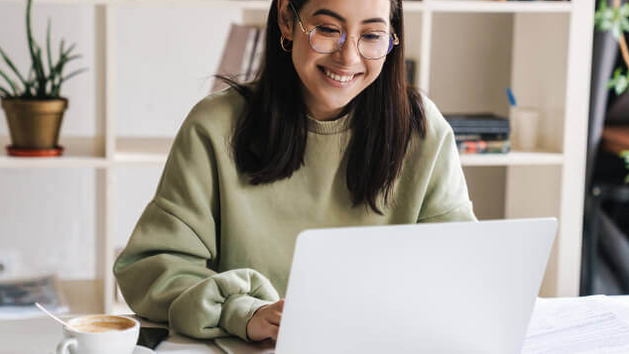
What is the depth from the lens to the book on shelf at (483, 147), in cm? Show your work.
Edges: (457, 147), (509, 147)
Physical size across the view ≈ 13.9 cm
Size in the image = 509 − 457 = 52 px
Focal length ≈ 860 px
Distance from the camera = focal length × physical size ÷ size in the image = 860 × 13.9 ÷ 52 = 229.9 cm
